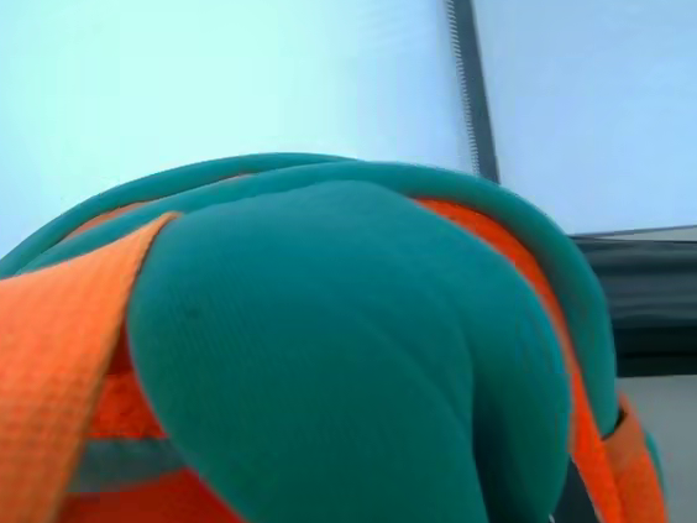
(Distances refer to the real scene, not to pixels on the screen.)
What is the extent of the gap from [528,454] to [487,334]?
0.62 inches

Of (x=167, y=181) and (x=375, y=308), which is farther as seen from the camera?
(x=167, y=181)

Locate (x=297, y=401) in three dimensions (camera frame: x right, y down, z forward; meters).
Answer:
(-0.006, 0.015, 0.053)

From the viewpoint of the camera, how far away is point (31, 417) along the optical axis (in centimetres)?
5.1

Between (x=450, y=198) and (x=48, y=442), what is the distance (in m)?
0.072

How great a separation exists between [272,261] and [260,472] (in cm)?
2.4

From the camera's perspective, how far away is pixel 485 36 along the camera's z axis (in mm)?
654

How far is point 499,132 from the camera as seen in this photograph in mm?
695

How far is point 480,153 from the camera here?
2.342 feet

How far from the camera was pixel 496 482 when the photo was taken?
59 mm

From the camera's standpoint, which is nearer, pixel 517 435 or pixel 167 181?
pixel 517 435

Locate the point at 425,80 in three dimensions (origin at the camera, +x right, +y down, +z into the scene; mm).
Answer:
(108, -252, 686)

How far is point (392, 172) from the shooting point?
0.296ft

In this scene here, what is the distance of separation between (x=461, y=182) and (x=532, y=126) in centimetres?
65.0

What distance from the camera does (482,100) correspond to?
682 millimetres

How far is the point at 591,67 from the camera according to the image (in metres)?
0.622

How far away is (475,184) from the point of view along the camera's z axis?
0.094 m

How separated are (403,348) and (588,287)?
61 millimetres

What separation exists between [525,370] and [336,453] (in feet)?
0.084

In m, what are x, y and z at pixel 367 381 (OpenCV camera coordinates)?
(0.002, 0.013, 0.054)

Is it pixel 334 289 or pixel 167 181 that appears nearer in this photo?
pixel 334 289
